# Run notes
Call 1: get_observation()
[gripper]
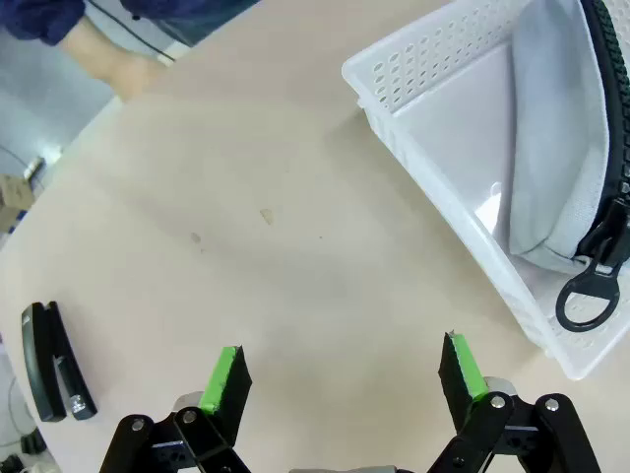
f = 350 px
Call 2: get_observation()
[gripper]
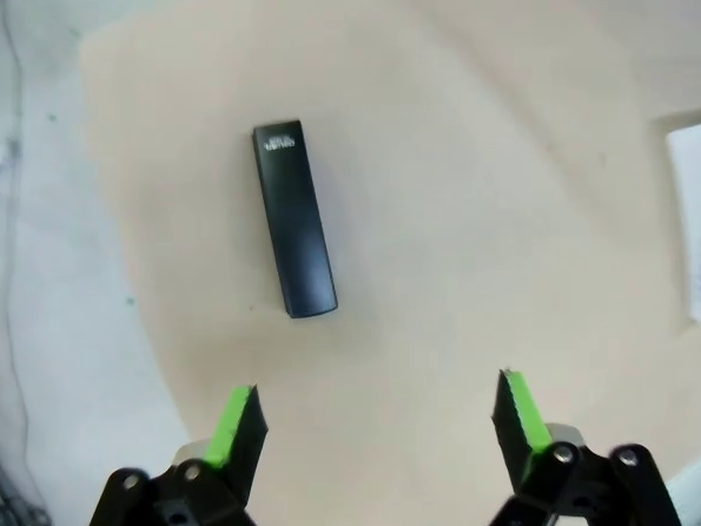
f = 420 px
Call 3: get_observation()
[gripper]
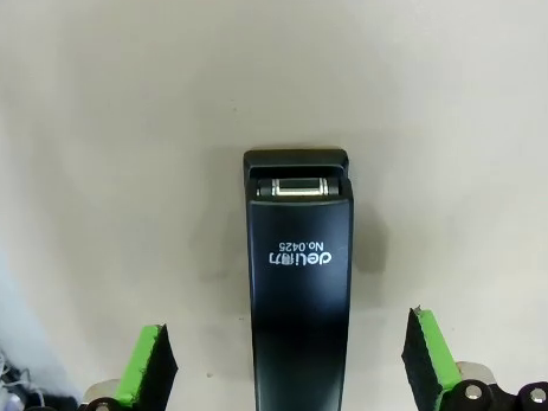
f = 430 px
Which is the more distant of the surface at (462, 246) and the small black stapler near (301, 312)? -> the surface at (462, 246)
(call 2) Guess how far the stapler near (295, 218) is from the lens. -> 23.1 cm
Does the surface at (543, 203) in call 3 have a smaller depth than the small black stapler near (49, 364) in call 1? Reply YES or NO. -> YES
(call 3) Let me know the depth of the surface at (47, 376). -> 137.8 cm
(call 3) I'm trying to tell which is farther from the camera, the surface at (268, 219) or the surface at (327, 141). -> the surface at (327, 141)
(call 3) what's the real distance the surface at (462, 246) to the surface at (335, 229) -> 7.2 cm
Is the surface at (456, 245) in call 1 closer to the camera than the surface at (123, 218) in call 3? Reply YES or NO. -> NO
